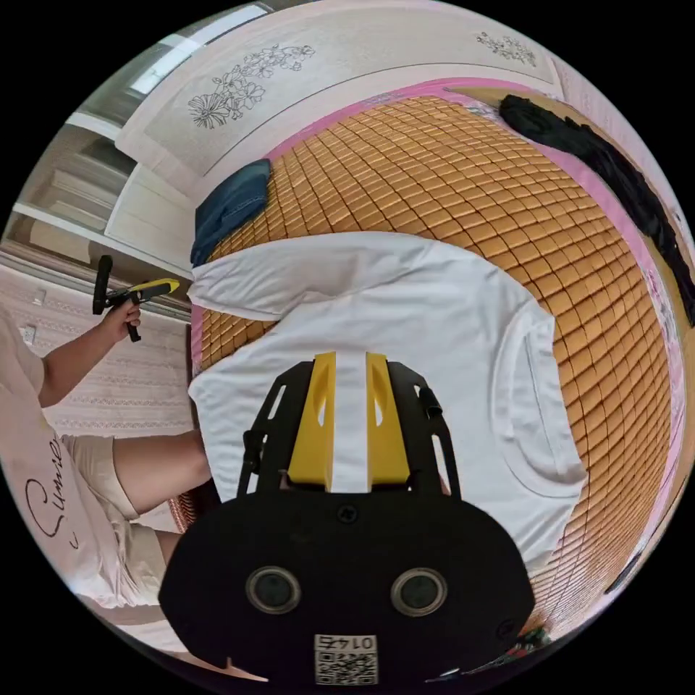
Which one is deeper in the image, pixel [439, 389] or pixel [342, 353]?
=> Pixel [342, 353].
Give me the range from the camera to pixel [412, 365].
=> About 26.7 cm.
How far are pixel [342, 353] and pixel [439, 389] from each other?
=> About 14.7 cm.
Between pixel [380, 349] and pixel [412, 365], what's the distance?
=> About 5.0 cm.
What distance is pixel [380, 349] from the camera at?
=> About 28.4 cm.
